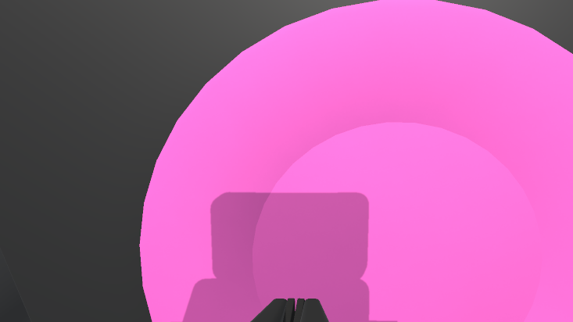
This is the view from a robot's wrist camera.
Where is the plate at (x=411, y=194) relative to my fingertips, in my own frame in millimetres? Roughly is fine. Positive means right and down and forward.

(44, -7, 99)

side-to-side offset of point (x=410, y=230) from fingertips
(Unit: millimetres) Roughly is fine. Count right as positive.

44

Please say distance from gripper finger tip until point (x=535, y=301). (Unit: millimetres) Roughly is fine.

148

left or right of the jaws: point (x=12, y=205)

left

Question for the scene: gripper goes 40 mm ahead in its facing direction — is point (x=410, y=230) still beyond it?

Yes.

